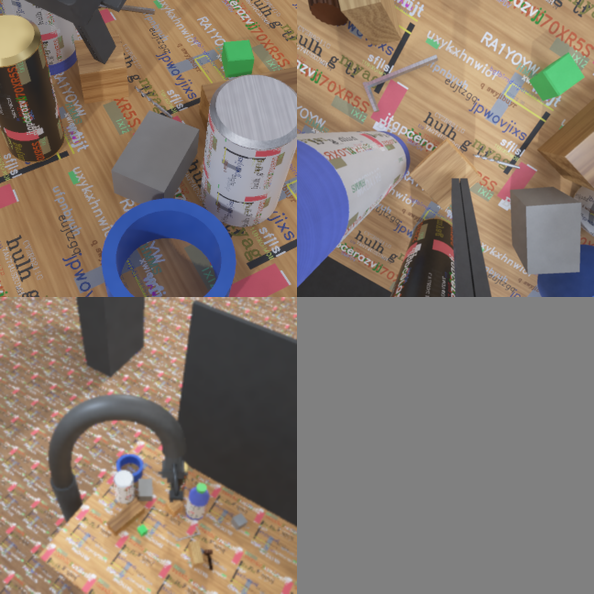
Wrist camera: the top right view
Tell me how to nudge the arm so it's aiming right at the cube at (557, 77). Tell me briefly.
It needs 8.6 centimetres to the right and 7.6 centimetres up.
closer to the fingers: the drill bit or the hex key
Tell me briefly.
The closer one is the drill bit.
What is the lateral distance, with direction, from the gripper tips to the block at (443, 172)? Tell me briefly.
1.3 centimetres to the left, roughly.
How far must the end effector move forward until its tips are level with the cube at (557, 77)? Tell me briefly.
Around 5.4 centimetres to go.
